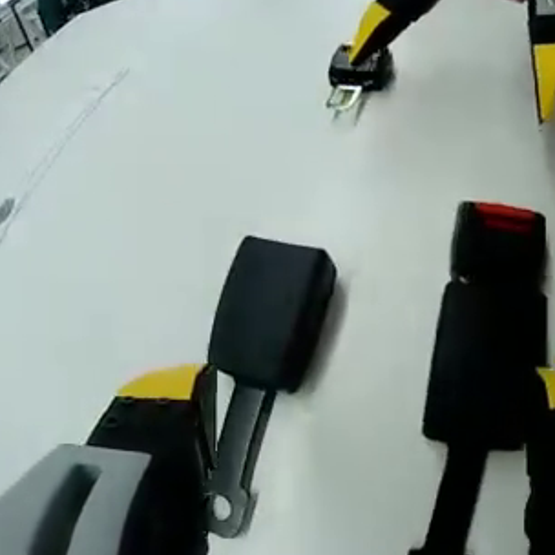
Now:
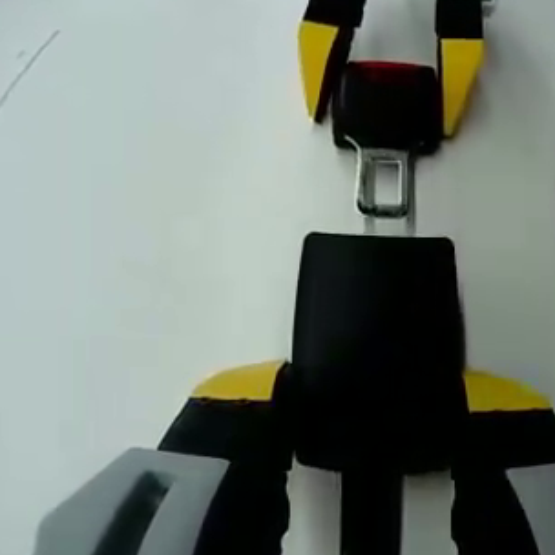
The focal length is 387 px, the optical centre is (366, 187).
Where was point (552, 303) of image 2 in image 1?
[427, 312]
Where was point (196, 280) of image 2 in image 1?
[191, 260]
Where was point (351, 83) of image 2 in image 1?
moved
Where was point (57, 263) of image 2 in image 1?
[107, 241]
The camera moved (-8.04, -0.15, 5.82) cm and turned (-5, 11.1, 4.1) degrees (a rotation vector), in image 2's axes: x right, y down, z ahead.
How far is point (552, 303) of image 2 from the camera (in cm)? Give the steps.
Match in image 1: (427, 312)
Lens distortion: too large to triangulate
Estimated depth ≈ 14.4 cm
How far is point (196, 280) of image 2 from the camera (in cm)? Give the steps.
Match in image 1: (191, 260)
Lens distortion: too large to triangulate
Estimated depth ≈ 14.7 cm
